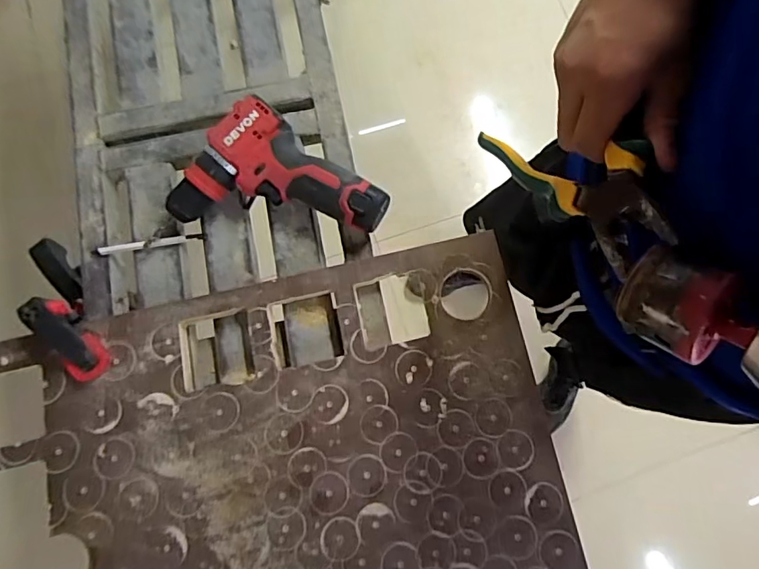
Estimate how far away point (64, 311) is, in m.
0.52
